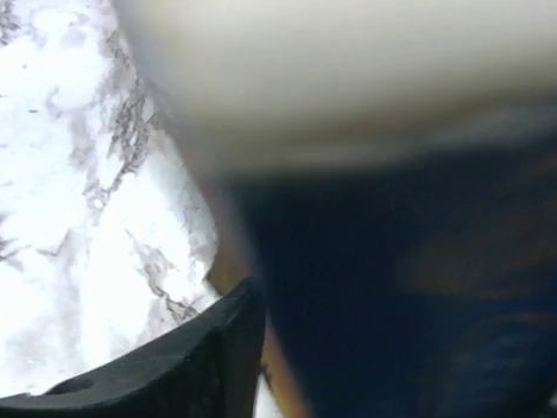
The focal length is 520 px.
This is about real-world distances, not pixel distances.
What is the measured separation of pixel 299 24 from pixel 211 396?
0.522 ft

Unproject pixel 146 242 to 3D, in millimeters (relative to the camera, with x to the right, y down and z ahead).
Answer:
(-67, 18, 285)

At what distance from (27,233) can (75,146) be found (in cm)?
6.6

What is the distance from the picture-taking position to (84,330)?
0.258 m

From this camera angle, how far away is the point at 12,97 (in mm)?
385

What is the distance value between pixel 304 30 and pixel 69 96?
223mm

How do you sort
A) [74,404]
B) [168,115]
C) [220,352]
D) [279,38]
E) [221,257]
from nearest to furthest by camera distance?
[74,404] → [220,352] → [279,38] → [221,257] → [168,115]

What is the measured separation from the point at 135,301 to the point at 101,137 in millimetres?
128

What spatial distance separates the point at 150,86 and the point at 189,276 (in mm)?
162

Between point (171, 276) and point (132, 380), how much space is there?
0.632 feet

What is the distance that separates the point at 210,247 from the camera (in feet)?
0.906

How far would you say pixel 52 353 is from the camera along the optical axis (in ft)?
0.831

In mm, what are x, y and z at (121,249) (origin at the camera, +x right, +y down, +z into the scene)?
(-80, 22, 285)

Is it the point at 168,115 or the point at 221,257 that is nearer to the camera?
the point at 221,257

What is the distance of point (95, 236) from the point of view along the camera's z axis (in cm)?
29.4

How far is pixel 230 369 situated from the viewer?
10.6 centimetres

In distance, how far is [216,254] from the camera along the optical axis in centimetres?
27.2

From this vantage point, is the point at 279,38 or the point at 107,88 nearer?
the point at 279,38

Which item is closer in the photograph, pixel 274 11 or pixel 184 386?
pixel 184 386

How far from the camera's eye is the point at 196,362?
3.50 inches

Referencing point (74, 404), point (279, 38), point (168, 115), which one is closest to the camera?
point (74, 404)

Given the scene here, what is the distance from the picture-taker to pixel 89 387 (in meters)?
0.077

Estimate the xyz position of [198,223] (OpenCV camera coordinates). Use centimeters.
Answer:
(-4.1, 0.8, 28.7)
